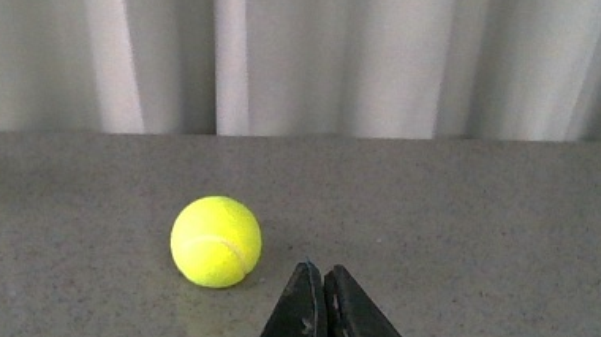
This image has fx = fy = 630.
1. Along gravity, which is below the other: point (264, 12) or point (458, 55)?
Point (458, 55) is lower.
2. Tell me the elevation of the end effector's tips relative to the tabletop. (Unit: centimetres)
I'd estimate 27.1 cm.
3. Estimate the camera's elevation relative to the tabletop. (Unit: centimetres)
It's 34.1 cm up.
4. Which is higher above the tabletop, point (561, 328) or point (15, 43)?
It's point (15, 43).
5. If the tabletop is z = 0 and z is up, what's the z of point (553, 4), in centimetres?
It's 15.2 cm up.
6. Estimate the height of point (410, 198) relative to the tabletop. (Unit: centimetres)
It's 0.0 cm up.
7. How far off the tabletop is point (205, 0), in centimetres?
Its height is 14.4 cm.
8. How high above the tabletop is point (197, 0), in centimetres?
Its height is 14.4 cm.
